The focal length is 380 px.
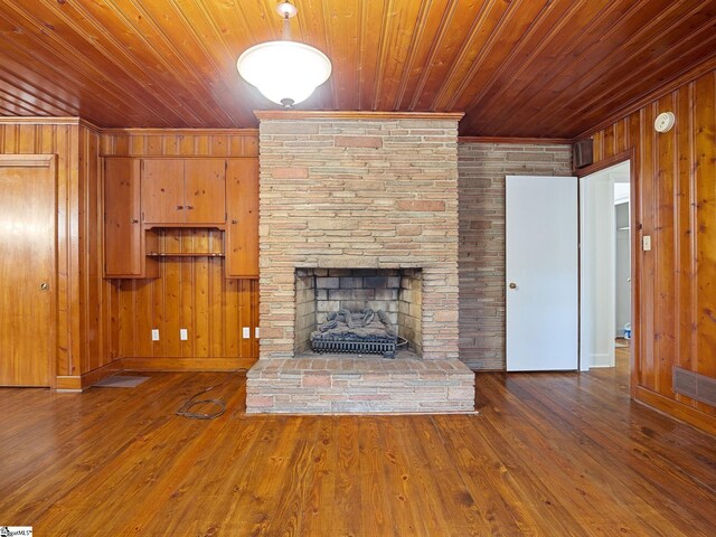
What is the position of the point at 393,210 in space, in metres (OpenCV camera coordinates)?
(0.29, -0.47, 3.10)

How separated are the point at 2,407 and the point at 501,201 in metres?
4.72

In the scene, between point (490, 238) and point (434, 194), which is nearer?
point (434, 194)

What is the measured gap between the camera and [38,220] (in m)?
3.36

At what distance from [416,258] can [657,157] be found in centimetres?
200

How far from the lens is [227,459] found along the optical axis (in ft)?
7.09

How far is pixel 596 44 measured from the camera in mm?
2197

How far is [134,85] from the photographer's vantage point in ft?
8.88

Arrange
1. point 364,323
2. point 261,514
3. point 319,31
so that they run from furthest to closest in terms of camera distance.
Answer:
1. point 364,323
2. point 319,31
3. point 261,514

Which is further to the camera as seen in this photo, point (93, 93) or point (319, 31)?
point (93, 93)

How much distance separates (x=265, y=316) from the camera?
3.08m

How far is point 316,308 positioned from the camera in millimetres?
3592

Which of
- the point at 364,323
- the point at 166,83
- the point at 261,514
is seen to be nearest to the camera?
the point at 261,514

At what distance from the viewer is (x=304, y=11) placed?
6.23 ft

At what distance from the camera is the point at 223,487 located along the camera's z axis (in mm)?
1893

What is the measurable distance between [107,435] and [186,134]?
267 cm

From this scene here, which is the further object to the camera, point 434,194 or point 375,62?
point 434,194

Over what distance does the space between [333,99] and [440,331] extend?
6.62 feet

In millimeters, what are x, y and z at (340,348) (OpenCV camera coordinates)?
(-148, 684, 3215)

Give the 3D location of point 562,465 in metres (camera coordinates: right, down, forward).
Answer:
(1.13, 1.10, 2.08)

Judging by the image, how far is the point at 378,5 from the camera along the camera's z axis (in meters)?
1.86

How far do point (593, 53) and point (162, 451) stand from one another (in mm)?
3550

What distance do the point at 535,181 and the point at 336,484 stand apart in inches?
134
